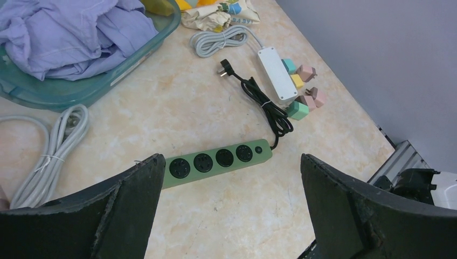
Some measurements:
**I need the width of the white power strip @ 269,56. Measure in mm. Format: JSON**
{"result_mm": 50}

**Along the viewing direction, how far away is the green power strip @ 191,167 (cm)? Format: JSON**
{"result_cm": 41.9}

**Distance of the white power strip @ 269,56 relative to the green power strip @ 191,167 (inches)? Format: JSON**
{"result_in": 14.8}

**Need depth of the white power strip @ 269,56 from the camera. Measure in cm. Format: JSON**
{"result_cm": 62.4}

